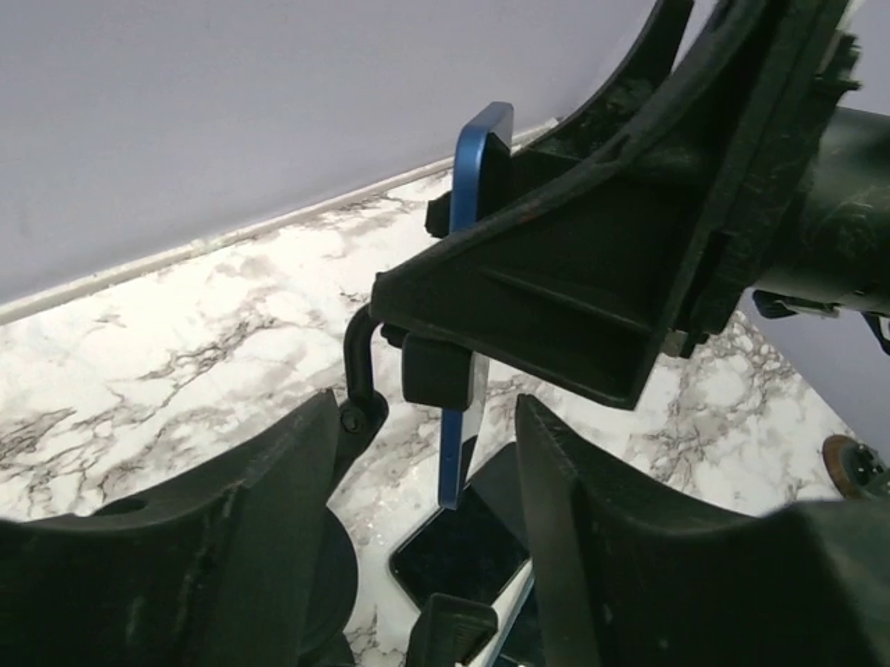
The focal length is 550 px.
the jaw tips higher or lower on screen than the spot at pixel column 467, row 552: higher
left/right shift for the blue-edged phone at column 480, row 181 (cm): right 1.5
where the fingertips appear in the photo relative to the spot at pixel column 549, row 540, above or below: above
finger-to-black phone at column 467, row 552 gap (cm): 26.7
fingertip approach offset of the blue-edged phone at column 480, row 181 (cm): 4.9
